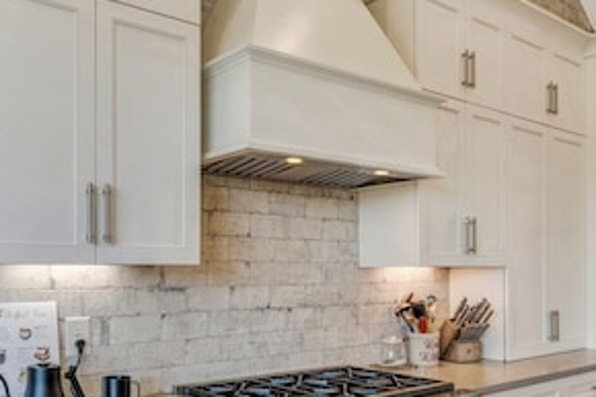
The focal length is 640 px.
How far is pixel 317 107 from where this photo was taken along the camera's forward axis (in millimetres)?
2324

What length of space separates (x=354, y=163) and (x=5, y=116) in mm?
1222

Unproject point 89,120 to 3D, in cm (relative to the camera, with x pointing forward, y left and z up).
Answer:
(193, 63, 23)

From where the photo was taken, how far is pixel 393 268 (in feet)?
10.4

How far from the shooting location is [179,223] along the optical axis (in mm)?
2102

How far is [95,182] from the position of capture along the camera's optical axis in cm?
192

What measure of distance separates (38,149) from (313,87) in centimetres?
97

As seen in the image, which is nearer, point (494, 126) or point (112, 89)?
point (112, 89)

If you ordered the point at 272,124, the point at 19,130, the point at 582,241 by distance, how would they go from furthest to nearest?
the point at 582,241, the point at 272,124, the point at 19,130

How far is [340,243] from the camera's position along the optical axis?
2988mm

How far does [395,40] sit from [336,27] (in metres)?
0.53

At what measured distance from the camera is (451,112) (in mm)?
3037

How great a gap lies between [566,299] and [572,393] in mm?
762

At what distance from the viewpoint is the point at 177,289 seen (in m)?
2.41

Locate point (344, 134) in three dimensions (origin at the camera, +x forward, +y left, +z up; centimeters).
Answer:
(240, -17, 23)

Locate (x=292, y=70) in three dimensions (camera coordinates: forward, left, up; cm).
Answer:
(227, 2, 43)

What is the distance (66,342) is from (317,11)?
5.02 ft

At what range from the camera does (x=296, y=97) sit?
227cm

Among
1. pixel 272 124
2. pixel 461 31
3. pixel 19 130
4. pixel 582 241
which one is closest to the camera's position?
pixel 19 130

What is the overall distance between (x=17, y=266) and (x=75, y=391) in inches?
17.6

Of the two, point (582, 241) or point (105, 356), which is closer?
point (105, 356)

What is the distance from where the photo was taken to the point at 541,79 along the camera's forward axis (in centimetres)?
358
